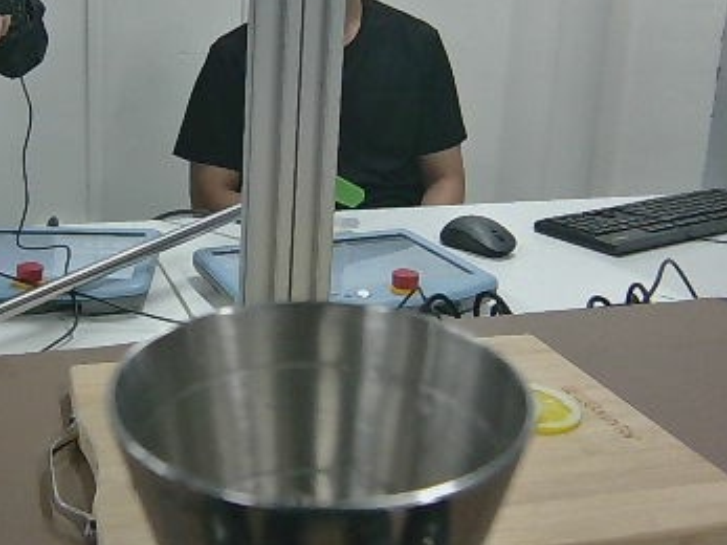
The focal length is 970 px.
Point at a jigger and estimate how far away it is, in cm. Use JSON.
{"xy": [321, 451], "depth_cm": 14.0}
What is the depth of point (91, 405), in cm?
56.8
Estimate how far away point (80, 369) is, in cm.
61.6
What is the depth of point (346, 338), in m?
0.14
